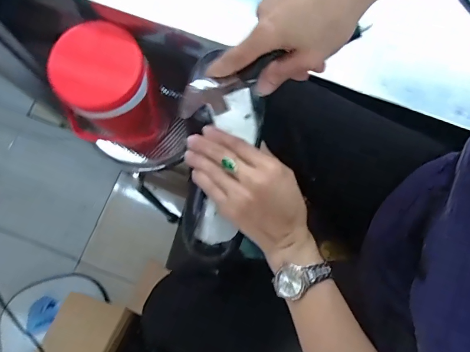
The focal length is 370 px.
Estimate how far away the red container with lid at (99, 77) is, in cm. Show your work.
Endpoints: (106, 21), (106, 139)
True size ~ 21.2 cm
Size in pixels = 139 - 21 = 118 px
Depth = focal length * true size / size in pixels = 370 * 21.2 / 118 = 66.5 cm
